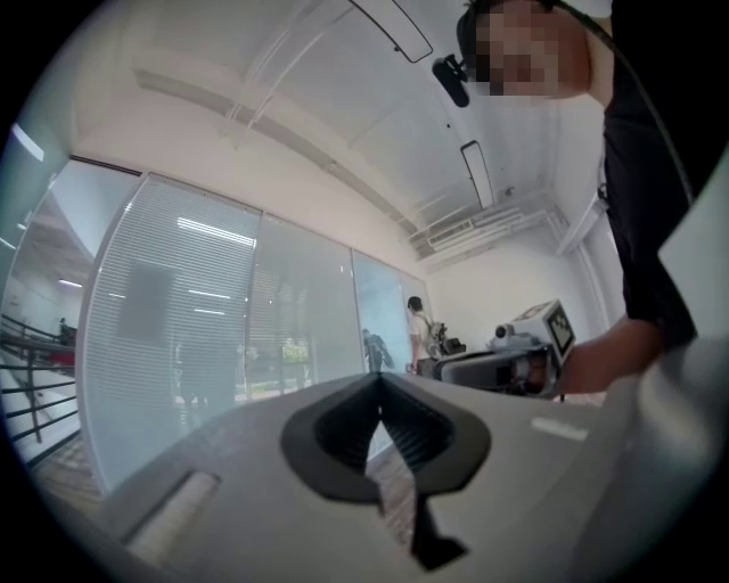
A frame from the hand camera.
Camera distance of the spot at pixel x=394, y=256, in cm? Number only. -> 281.4
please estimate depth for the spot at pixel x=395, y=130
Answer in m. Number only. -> 1.665
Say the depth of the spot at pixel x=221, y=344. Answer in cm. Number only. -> 83.3
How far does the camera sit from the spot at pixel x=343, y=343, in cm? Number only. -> 150.5
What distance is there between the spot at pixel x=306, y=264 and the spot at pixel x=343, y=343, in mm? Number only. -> 783
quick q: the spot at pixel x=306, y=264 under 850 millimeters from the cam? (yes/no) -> No
